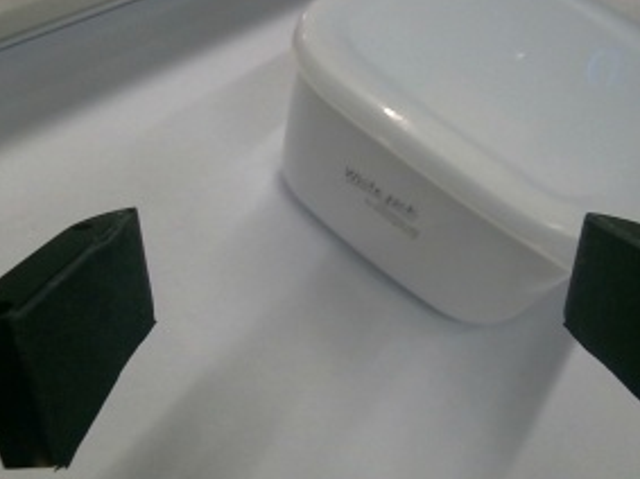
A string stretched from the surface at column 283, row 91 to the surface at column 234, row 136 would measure 3.8 centimeters.
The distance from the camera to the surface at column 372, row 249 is 16.6 centimeters.
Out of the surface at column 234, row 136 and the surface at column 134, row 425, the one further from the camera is the surface at column 234, row 136.
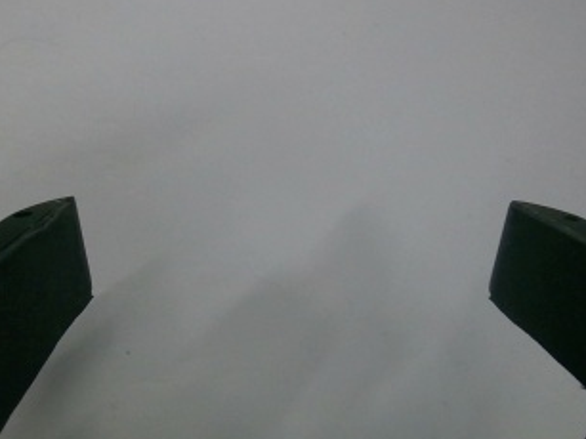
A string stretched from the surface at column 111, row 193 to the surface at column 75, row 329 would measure 4.1 centimeters.
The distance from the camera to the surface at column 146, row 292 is 11.1 centimeters.
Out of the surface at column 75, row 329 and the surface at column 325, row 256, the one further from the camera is the surface at column 325, row 256.
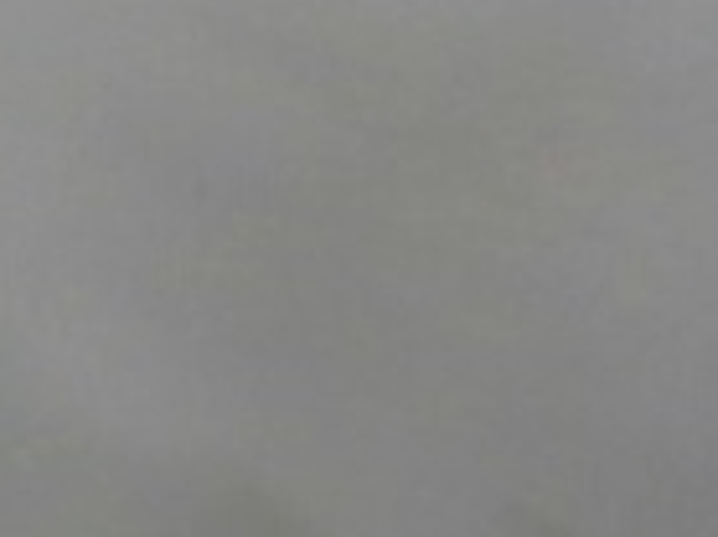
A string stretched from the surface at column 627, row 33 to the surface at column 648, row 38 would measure 0.3 centimeters.
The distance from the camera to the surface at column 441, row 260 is 15.2 centimeters.
